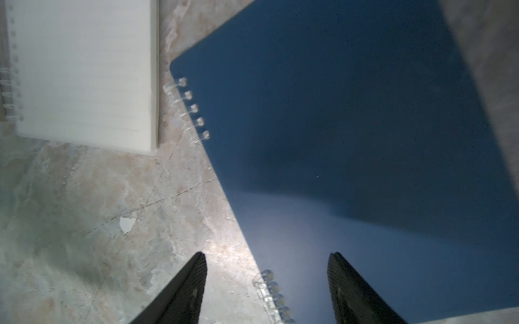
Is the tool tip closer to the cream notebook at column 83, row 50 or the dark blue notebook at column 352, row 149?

the dark blue notebook

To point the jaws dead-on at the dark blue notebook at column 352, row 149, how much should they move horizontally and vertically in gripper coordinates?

right: 5.5 cm, up: 4.2 cm

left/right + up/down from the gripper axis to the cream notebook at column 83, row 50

left: 14.9 cm, up: 9.7 cm

